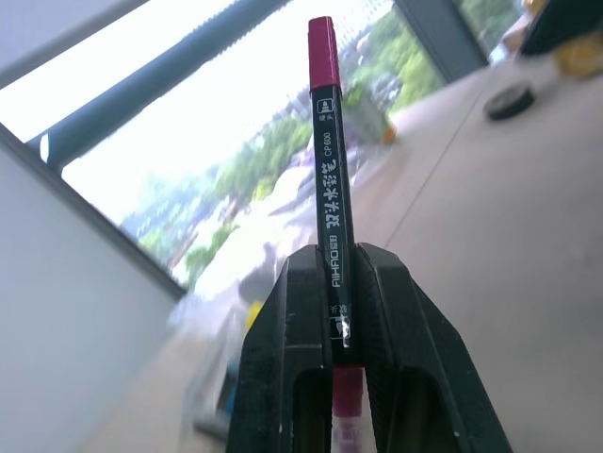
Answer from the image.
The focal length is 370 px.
Q1. The surface at x=279, y=217: more than 24 centimeters from the lens or not? Yes or no?
A1. yes

Q2. the camera and the surface at x=292, y=285 less than 10 centimeters apart? Yes or no?
A2. yes

Q3. Which is the closer of the two, the surface at x=437, y=313 or the surface at x=235, y=340?
A3. the surface at x=437, y=313

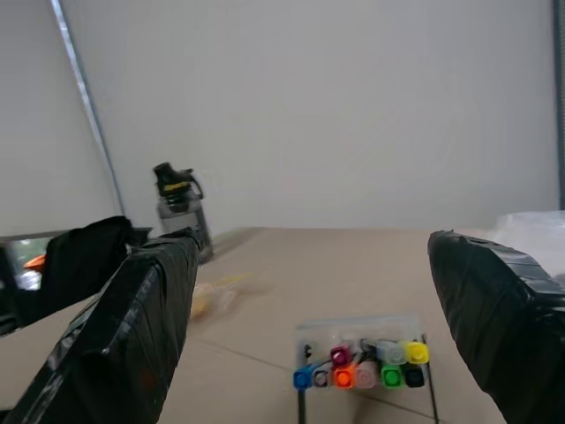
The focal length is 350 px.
Q4. The surface at x=485, y=310: more than 10 centimeters from the lens or not? Yes or no?
A4. no

Q5. the camera and the surface at x=290, y=68 less than 110 centimeters apart? Yes or no?
A5. yes

Q6. Which is the closer of the two, the surface at x=440, y=259 or the surface at x=481, y=346?
A6. the surface at x=481, y=346

